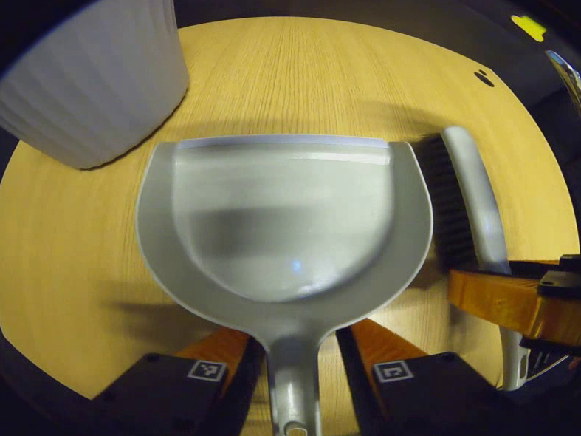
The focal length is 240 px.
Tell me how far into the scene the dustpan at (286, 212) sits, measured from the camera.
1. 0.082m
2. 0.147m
2

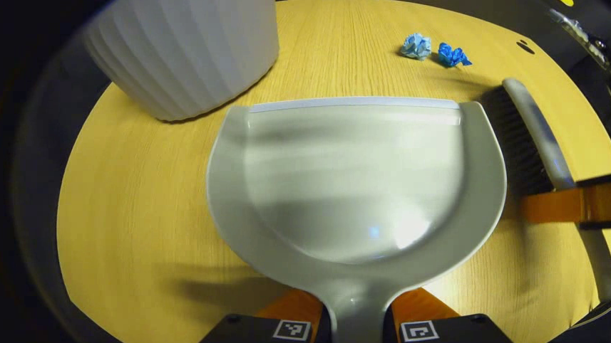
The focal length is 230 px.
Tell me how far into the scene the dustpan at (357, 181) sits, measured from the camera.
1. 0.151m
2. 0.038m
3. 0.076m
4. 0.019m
1

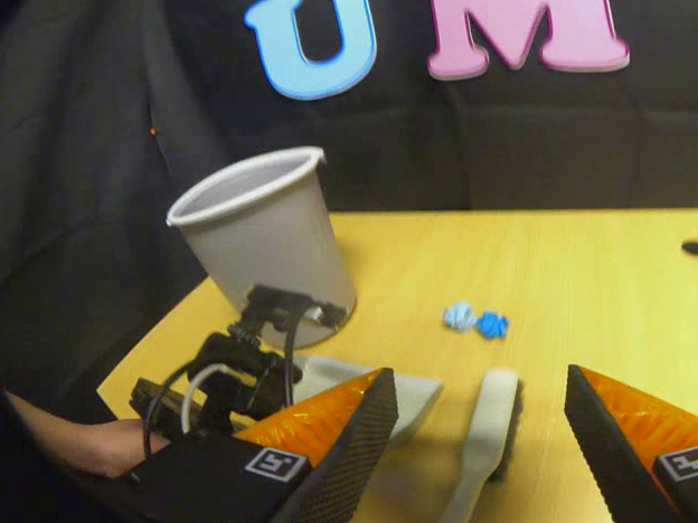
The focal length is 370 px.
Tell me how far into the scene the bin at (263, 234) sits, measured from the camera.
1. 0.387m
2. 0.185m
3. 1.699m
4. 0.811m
1

